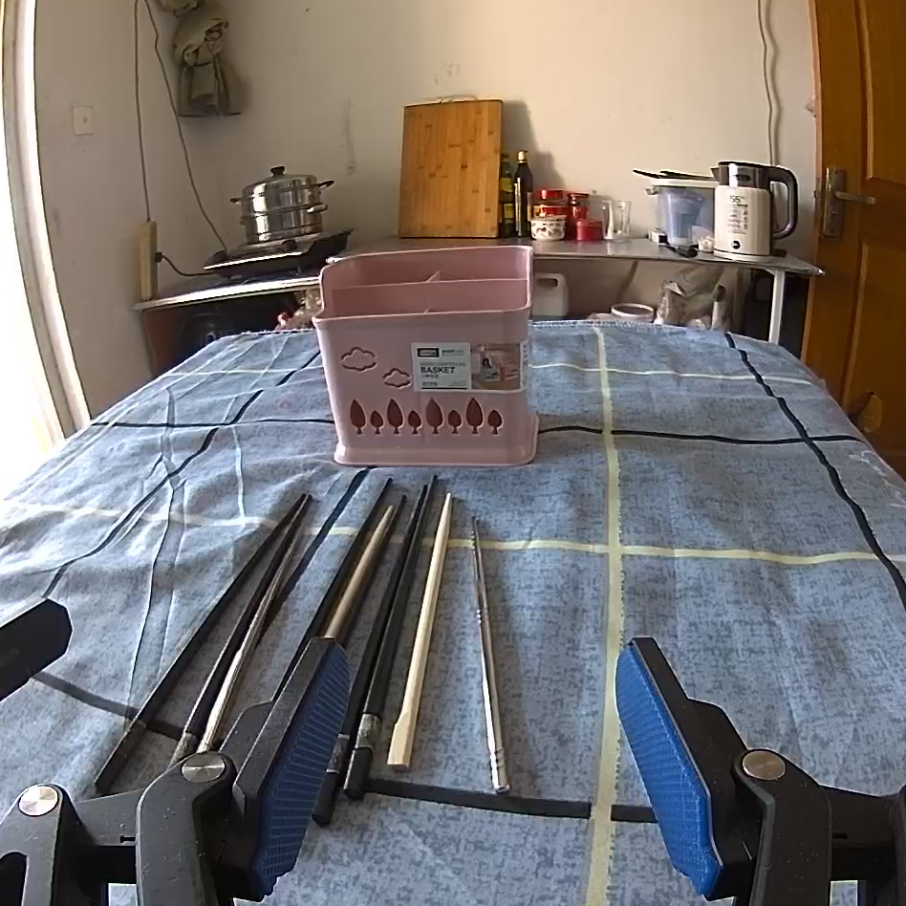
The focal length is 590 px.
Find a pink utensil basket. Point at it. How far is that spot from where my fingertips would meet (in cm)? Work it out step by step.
Where the fingertips would meet: pixel (482, 666), depth ≈ 12.9 cm
Pink utensil basket: pixel (420, 334), depth ≈ 36.9 cm
Forward = object depth - fingertip depth = 36.9 - 12.9 = 24.0 cm
Right of the fingertips ≈ -3.8 cm
Down from the fingertips ≈ -14.6 cm
Distance = √(forward² + right² + down²) = √(24.0² + (-3.8)² + (-14.6)²) = 28.3 cm
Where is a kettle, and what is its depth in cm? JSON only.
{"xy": [744, 187], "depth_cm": 109.5}
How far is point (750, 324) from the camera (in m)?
1.52
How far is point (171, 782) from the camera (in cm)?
6.8
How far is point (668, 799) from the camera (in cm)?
8.0
